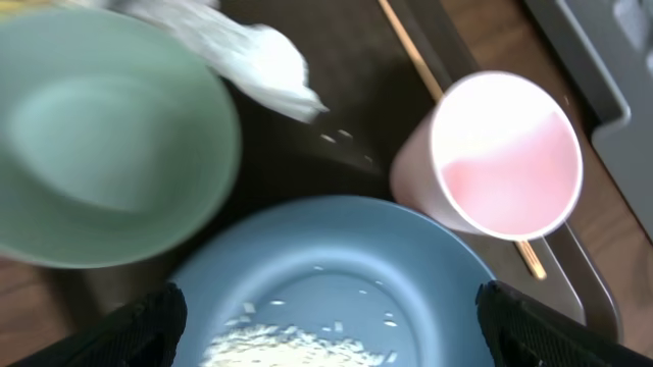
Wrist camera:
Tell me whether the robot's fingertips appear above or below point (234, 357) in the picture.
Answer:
above
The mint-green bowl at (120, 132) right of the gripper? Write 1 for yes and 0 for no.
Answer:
0
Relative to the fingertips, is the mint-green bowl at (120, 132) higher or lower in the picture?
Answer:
higher
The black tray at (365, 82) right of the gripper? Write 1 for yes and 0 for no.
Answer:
1
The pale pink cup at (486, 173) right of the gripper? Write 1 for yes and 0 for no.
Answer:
1
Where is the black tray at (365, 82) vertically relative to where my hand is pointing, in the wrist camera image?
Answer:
3.4 centimeters up
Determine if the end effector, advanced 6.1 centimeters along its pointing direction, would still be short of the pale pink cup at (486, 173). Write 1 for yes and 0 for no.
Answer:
1
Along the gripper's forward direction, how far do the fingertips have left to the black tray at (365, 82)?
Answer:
approx. 17.1 centimeters
